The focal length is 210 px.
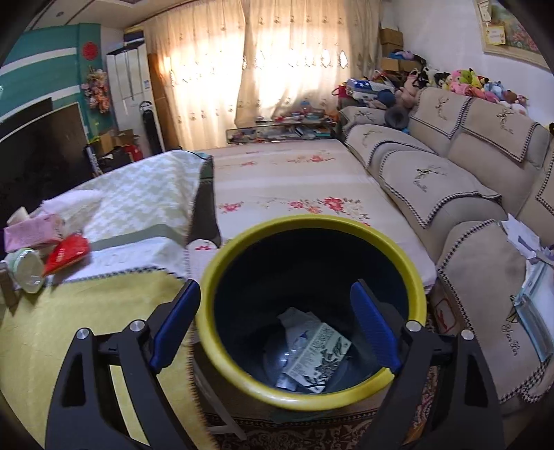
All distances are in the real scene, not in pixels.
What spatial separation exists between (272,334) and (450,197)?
0.84 metres

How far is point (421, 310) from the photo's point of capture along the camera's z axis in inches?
6.07

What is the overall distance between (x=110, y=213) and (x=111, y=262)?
0.444ft

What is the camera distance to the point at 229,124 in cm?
249.8

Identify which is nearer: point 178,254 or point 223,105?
point 178,254

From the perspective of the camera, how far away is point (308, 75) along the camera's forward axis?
2117 millimetres

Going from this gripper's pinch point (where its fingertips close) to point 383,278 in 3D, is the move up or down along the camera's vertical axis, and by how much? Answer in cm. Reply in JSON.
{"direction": "down", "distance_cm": 2.7}

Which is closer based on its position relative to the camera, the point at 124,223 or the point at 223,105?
the point at 124,223

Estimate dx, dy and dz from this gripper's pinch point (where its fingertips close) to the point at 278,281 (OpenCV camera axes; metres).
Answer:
(0.004, 0.048, 0.190)

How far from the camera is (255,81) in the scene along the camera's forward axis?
2182 mm

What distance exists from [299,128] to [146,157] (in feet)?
6.00

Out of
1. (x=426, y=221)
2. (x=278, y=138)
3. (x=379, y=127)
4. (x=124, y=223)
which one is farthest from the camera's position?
(x=278, y=138)

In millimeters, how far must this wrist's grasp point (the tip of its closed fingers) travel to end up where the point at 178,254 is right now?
127

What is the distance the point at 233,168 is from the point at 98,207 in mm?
1508

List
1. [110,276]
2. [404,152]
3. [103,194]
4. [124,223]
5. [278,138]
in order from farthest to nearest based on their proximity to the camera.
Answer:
[278,138] > [404,152] > [103,194] > [124,223] > [110,276]

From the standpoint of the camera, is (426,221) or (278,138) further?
(278,138)

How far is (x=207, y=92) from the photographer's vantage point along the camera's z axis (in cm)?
221.5

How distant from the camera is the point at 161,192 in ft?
0.93

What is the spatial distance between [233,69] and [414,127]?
2134mm

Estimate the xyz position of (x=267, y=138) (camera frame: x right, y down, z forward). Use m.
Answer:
(-0.090, -1.014, 2.325)

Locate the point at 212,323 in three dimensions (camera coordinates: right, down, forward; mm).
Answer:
(-58, 90, 176)

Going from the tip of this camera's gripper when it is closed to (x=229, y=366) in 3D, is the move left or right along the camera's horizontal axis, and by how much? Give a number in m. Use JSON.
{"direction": "left", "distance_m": 0.037}

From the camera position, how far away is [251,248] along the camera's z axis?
0.876 ft

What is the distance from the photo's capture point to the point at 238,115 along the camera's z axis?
2.45 m

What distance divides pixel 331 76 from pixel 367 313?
2843mm

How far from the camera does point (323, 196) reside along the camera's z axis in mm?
1247

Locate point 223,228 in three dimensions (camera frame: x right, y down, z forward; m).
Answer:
(-0.262, 0.011, 1.067)
